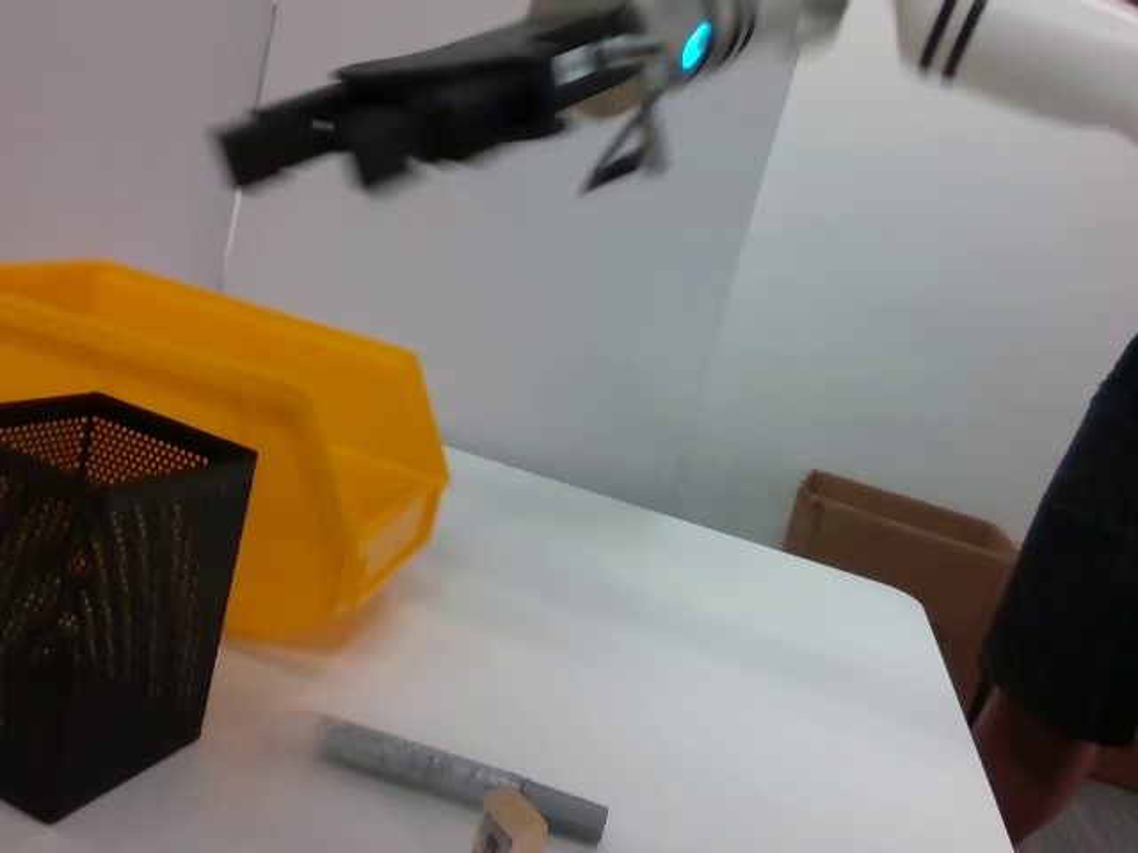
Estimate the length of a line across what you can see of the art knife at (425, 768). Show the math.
Actual size ≈ 10.8 cm
Edges: (317, 734), (603, 826)
Apparent size = √((603 − 317)² + (826 − 734)²) = 300 px
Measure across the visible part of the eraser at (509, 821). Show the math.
Actual size ≈ 2.0 cm
Edges: (482, 821), (544, 821)
Apparent size = 544 − 482 = 62 px
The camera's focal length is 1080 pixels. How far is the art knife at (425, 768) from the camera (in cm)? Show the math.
Distance from the camera = focal length × actual size / apparent size = 1080 × 10.8 / 300 = 38.9 cm
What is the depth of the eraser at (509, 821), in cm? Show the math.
Distance from the camera = focal length × actual size / apparent size = 1080 × 2.0 / 62 = 34.8 cm
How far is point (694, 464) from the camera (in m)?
2.864
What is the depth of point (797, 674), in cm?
59.2
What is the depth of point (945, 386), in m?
2.725
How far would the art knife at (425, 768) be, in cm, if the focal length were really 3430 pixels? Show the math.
Distance from the camera = focal length × actual size / apparent size = 3430 × 10.8 / 300 = 123.5 cm
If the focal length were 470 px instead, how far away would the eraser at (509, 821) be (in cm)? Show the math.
Distance from the camera = focal length × actual size / apparent size = 470 × 2.0 / 62 = 15.2 cm
